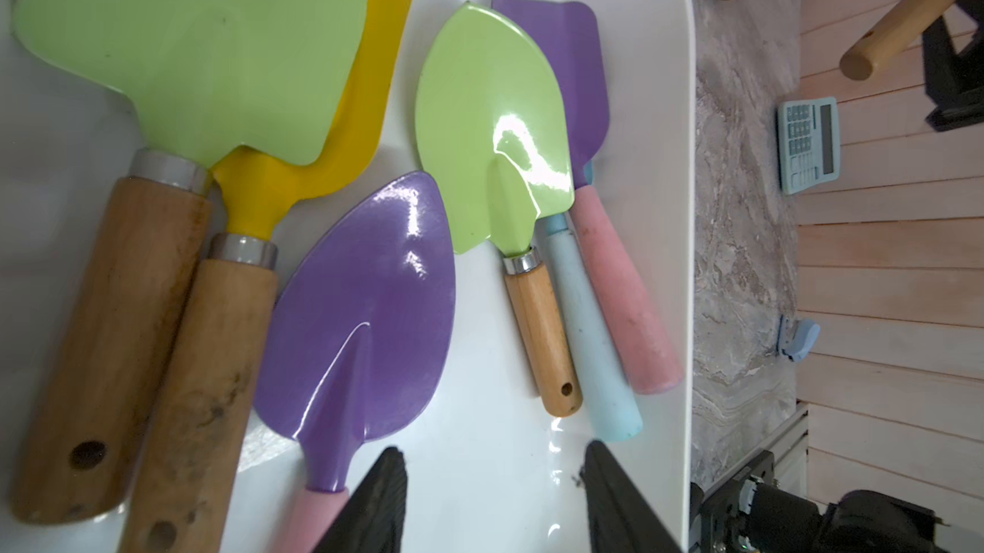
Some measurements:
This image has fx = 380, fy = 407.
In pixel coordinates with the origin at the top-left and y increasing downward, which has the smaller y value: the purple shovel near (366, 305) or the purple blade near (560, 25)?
The purple blade
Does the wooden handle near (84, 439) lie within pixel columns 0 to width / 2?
Yes
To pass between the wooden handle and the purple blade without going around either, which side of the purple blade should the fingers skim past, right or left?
Left
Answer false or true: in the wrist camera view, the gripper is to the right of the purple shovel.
True
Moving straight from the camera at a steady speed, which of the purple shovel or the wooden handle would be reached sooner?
The wooden handle
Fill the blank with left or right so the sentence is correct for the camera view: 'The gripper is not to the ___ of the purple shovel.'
Left
